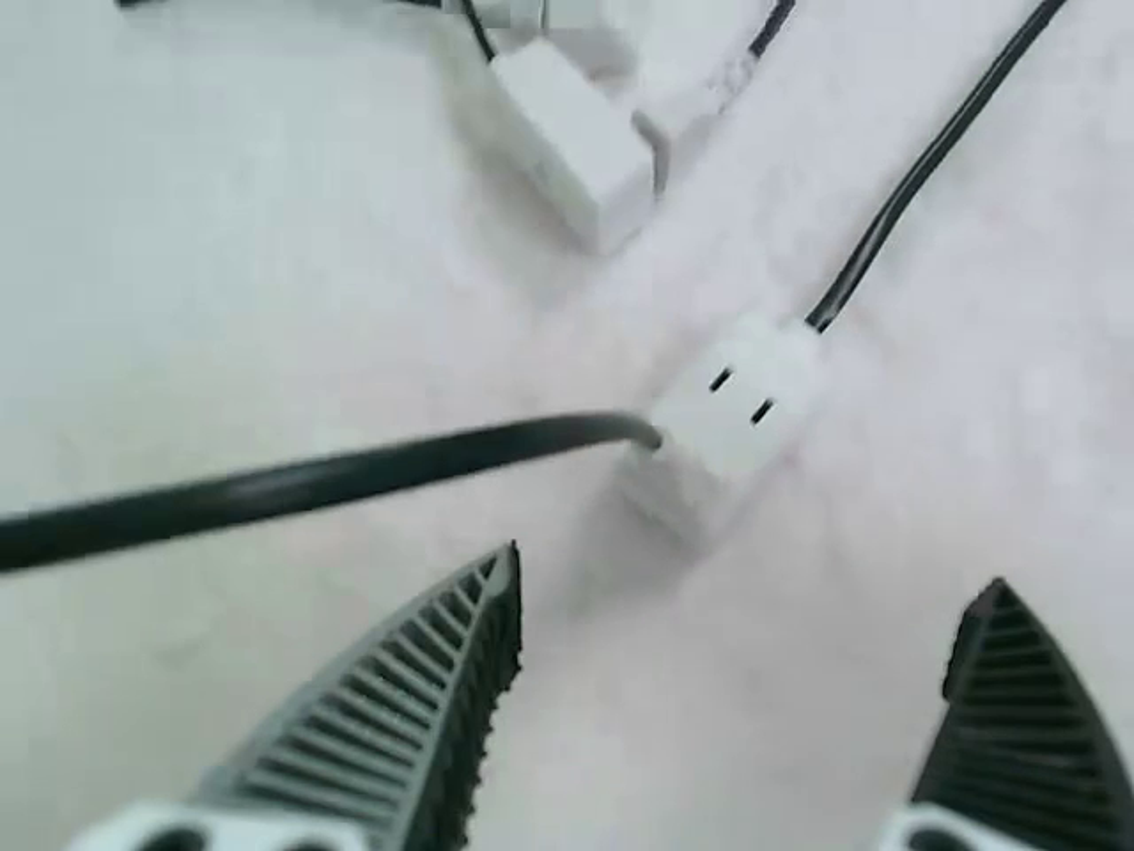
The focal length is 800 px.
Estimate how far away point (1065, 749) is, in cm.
9.0
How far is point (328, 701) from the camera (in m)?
0.09
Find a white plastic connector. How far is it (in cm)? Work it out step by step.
Location: (737, 406)
Endpoints: (653, 516), (800, 323)
Apparent span = sqrt((800 - 653)^2 + (516 - 323)^2) = 243 px
Real span: about 5.8 cm
Distance from the camera = focal length * real span / apparent span = 800 * 5.8 / 243 = 19.1 cm
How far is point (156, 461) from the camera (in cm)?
22.7
